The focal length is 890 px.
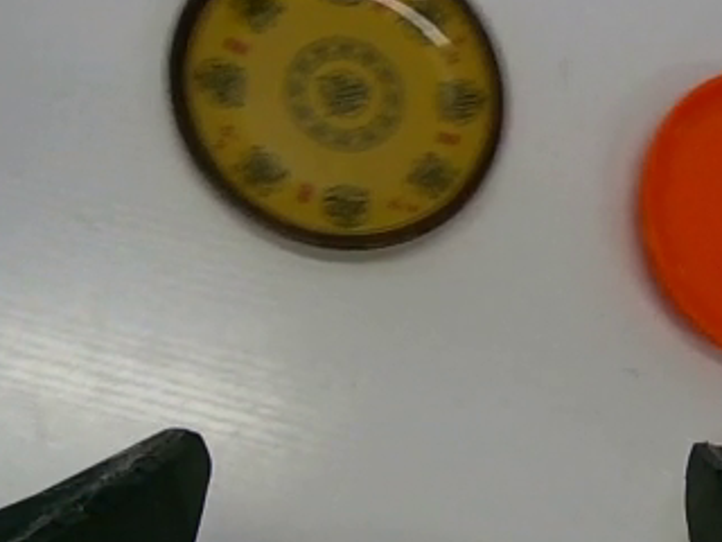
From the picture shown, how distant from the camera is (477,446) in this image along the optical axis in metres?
0.39

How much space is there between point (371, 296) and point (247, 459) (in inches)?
3.48

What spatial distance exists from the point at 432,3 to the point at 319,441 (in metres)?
0.21

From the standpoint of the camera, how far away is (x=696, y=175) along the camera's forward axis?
1.407ft

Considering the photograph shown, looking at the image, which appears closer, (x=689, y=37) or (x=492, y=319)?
(x=492, y=319)

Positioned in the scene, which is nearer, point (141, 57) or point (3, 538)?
point (3, 538)

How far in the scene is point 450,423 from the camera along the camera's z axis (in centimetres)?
38.9

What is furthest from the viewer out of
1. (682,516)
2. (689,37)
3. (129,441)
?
(689,37)

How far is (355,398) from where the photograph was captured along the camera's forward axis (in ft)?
1.27

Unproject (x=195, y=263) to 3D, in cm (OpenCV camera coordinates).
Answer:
(-6.9, -0.3, 39.0)

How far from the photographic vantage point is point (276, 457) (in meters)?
0.38

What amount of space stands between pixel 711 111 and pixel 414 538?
0.837 ft

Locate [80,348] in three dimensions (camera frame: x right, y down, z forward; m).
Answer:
(-0.113, 0.032, 0.376)

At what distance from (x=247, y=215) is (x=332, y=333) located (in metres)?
0.06

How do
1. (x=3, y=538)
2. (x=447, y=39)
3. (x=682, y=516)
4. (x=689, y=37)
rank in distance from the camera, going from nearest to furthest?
(x=3, y=538), (x=682, y=516), (x=447, y=39), (x=689, y=37)

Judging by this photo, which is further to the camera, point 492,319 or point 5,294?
point 492,319

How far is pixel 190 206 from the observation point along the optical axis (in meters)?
0.40

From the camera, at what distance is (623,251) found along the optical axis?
42.0 centimetres

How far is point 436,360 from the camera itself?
395 millimetres

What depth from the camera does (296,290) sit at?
394mm

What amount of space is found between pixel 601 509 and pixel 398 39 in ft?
0.77

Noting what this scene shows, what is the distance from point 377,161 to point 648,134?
5.51 inches

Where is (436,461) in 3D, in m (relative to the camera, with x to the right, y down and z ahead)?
(0.033, 0.084, 0.384)
